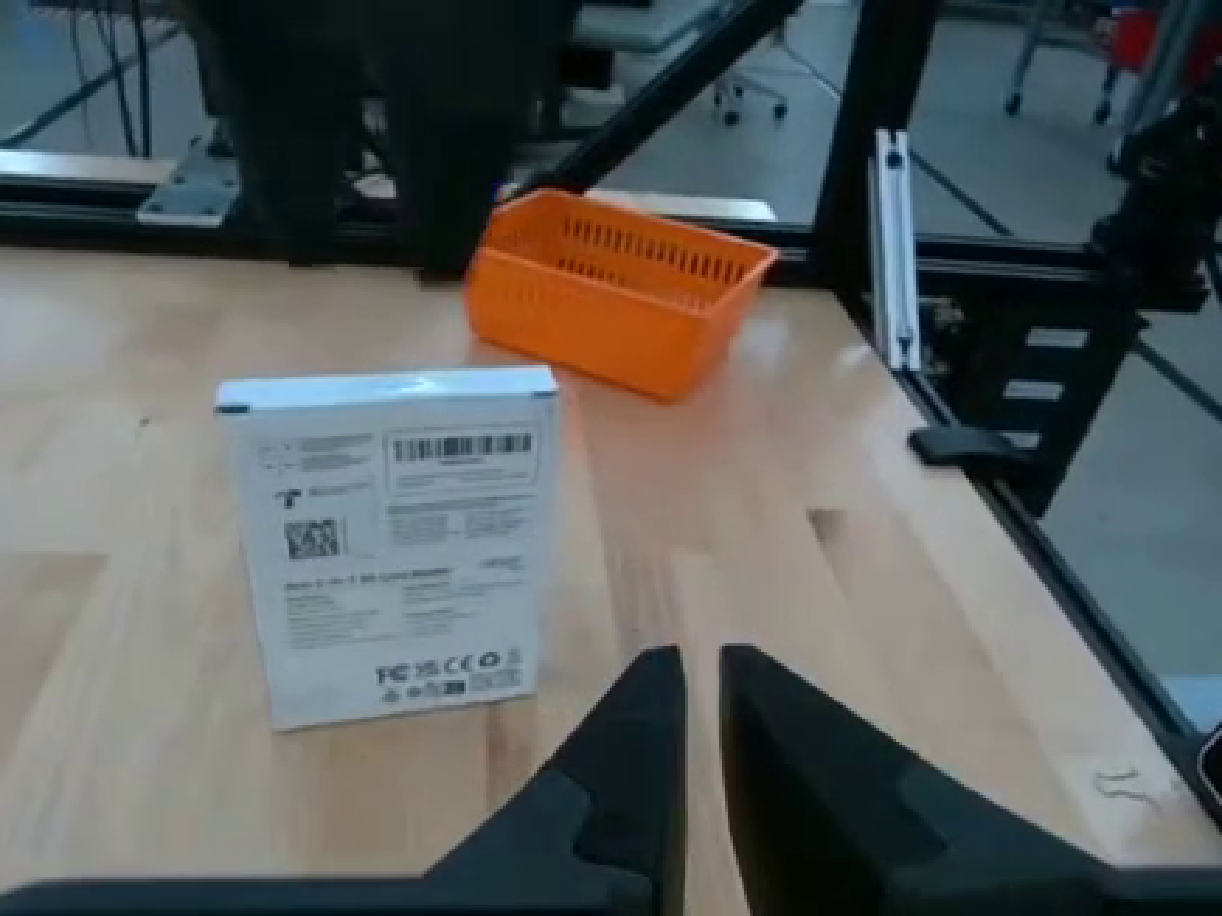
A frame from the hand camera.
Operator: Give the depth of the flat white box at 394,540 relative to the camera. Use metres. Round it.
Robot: 0.25 metres
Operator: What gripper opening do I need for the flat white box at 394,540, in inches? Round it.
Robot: 3 inches
